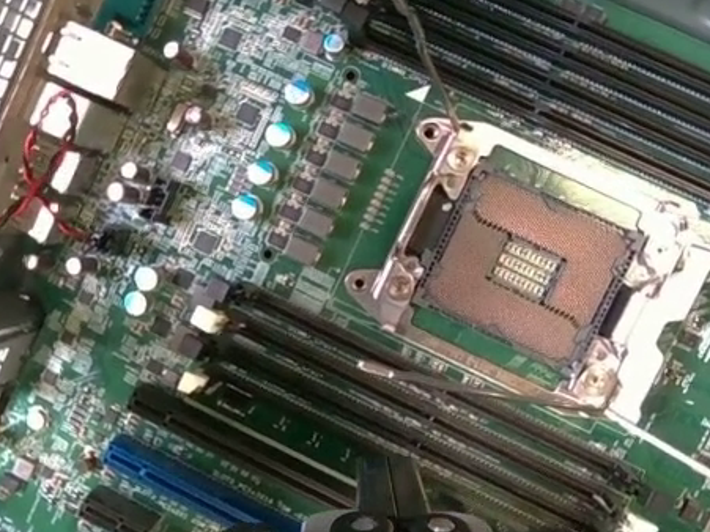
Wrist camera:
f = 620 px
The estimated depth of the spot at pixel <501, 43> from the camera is 0.203 metres.
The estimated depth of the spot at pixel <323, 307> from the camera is 0.212 metres.
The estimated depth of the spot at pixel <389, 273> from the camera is 0.206 metres.
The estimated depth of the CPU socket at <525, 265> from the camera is 0.207 metres.
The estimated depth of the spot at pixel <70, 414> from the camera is 0.220 metres.
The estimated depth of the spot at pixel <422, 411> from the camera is 0.208 metres.
